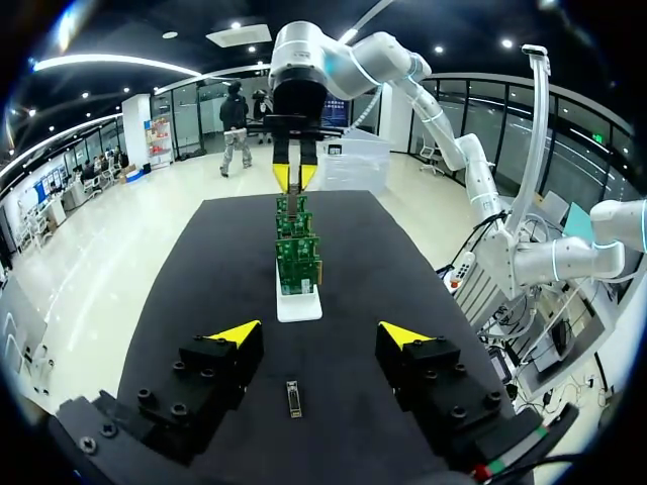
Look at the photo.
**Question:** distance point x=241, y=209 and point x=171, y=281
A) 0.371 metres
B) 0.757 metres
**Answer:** A

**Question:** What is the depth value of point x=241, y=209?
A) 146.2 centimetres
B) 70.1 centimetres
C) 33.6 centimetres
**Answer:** B

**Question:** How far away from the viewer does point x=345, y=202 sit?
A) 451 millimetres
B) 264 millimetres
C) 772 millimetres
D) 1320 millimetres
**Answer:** C

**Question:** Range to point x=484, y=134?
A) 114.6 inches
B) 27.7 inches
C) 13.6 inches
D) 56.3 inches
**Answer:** A

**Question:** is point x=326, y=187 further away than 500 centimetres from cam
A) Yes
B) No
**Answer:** B

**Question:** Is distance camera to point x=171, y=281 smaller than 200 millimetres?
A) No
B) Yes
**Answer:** A

